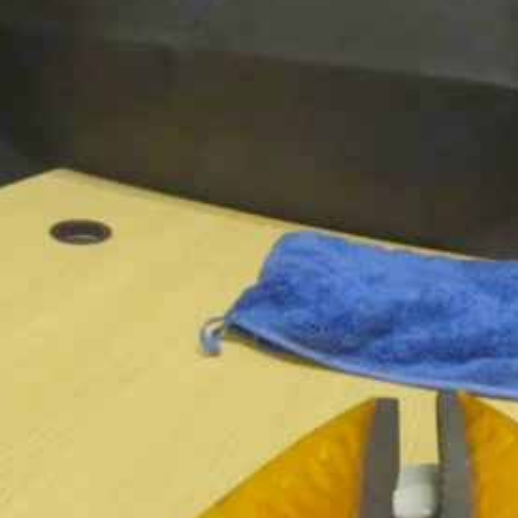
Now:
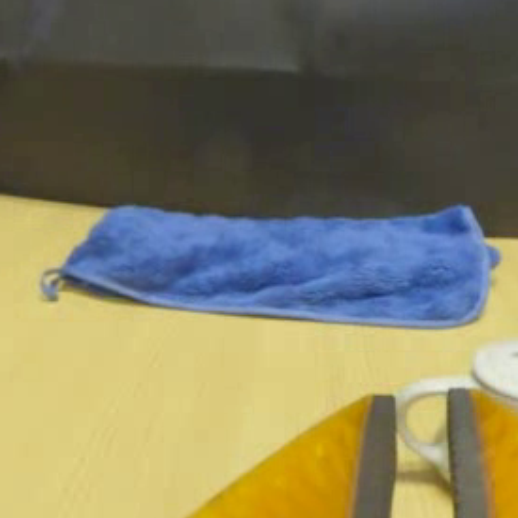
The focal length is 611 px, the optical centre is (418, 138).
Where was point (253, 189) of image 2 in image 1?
[455, 216]
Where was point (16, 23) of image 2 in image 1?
[185, 6]
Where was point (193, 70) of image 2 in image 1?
[397, 75]
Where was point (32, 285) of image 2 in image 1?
[190, 332]
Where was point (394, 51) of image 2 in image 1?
out of view
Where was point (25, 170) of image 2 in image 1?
[187, 172]
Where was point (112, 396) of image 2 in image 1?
hidden
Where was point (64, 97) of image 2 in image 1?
[240, 94]
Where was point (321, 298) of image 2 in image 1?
out of view
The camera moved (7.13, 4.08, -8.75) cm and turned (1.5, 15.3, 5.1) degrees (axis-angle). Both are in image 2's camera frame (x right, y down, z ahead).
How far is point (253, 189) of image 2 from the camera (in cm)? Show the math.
In image 1: (455, 216)
Lens distortion: too large to triangulate
Depth by eye ≈ 66.3 cm
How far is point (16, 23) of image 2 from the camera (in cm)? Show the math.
In image 1: (185, 6)
Lens distortion: too large to triangulate
Depth by eye ≈ 57.9 cm
